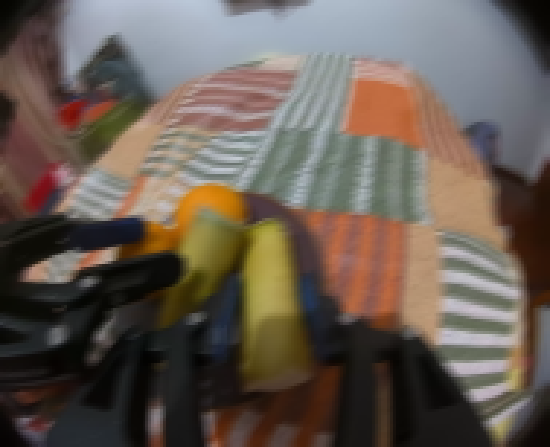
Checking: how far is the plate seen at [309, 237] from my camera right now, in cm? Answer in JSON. {"estimate_cm": 15}
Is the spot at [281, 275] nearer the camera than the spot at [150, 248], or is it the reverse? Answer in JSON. {"estimate": "spot at [281, 275]"}
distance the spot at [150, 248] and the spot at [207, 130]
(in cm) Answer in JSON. {"estimate_cm": 24}
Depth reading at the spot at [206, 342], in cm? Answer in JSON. {"estimate_cm": 7}
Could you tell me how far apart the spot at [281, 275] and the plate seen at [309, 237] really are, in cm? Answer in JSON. {"estimate_cm": 5}
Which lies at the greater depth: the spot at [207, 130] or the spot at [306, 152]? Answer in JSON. {"estimate": "spot at [207, 130]"}
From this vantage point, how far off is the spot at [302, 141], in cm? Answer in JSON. {"estimate_cm": 26}
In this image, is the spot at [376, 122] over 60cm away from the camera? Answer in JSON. {"estimate": false}
